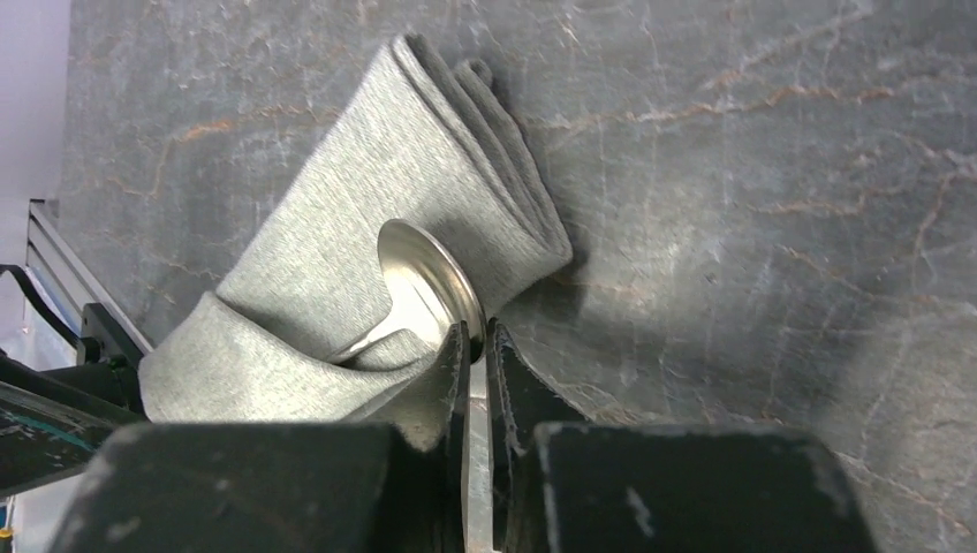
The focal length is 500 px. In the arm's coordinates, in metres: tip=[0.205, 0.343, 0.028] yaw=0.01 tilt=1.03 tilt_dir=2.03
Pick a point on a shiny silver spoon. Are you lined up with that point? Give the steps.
Shiny silver spoon: at (432, 293)
Spot straight below the gripper: (514, 328)
Offset right in the picture ≈ -0.011 m
Offset up in the picture ≈ 0.013 m
Picture right, in the arm's axes = (cos(yaw), sin(yaw)) = (cos(0.01), sin(0.01)) = (1.000, 0.010)
Picture up, in the arm's axes = (-sin(yaw), cos(yaw)) = (-0.010, 1.000)
Move = offset right × picture right + offset up × picture up = -0.011 × (1.000, 0.010) + 0.013 × (-0.010, 1.000) = (-0.011, 0.013) m
Target = tip + move = (0.205, 0.343) + (-0.011, 0.013) = (0.194, 0.356) m
Length of the move = √((-0.011)² + 0.013²) = 0.017 m
Lined up (within 0.02 m)? 0.017 < 0.02, so yes
